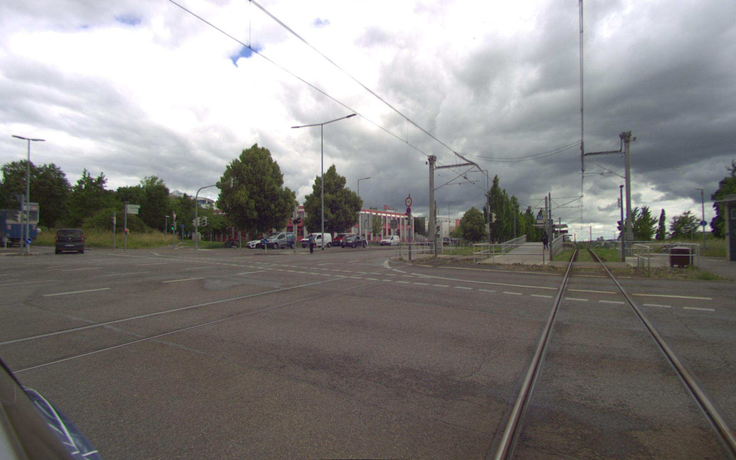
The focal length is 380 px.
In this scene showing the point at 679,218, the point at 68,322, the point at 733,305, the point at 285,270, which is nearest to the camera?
the point at 68,322

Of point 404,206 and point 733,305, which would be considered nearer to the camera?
point 733,305

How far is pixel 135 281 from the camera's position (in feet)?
54.7

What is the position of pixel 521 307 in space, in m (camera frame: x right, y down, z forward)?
(3.94, 1.89, 9.49)

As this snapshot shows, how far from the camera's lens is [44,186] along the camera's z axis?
184ft

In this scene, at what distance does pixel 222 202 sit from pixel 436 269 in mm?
33467

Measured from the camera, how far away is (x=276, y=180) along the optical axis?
51.3 metres

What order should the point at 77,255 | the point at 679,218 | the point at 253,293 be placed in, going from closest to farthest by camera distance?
the point at 253,293, the point at 77,255, the point at 679,218

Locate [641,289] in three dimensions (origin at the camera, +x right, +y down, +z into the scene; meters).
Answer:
(8.81, 1.86, 12.04)

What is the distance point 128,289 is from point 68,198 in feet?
189

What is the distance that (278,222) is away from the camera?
4672 cm

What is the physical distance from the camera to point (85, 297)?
39.2 feet

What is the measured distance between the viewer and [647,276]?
14.3 meters

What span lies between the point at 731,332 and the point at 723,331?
162mm

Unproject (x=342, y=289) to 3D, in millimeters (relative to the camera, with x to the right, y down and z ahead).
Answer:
(-698, 2064, 13230)

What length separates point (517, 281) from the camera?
14998 mm

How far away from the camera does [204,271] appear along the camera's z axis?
21340mm

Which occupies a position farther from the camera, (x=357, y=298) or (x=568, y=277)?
(x=568, y=277)

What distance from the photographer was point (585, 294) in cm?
1120

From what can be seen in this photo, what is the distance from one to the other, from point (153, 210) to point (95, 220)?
10297 millimetres

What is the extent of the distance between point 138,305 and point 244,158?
42.4 m

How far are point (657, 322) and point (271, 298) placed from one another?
929 centimetres
